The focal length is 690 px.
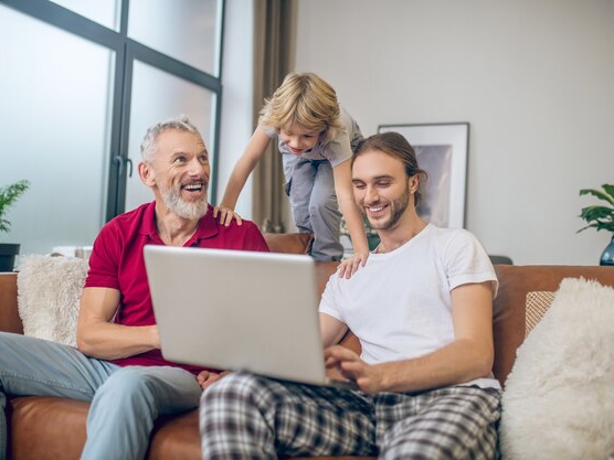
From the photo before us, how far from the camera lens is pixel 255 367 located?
129 centimetres

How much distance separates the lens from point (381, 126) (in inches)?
198

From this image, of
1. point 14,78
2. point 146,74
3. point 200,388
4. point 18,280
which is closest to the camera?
point 200,388

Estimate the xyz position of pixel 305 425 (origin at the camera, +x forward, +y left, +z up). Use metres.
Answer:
(1.38, 0.00, -0.39)

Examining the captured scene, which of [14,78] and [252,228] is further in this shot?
[14,78]

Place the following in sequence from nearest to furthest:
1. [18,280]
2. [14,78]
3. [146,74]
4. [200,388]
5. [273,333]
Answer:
1. [273,333]
2. [200,388]
3. [18,280]
4. [14,78]
5. [146,74]

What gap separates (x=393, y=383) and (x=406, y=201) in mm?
592

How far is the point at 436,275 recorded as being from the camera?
1644 millimetres

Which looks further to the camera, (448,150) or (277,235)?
(448,150)

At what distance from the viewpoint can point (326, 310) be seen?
1838 mm

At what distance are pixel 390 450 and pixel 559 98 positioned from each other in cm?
395

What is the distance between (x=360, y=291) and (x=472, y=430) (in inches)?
21.5

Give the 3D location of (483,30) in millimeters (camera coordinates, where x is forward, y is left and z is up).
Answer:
(4844, -1245, 1413)

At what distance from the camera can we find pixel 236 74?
511 cm

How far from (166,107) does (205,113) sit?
0.53 m

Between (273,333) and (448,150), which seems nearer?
(273,333)

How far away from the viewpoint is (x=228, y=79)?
5.15m

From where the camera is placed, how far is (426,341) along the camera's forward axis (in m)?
1.58

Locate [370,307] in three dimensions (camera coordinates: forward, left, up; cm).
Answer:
(172, -16, -19)

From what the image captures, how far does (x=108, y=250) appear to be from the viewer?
77.1 inches

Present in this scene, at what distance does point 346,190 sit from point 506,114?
2686 millimetres

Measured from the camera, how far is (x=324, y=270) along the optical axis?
6.95ft

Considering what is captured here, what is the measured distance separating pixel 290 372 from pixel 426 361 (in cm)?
35
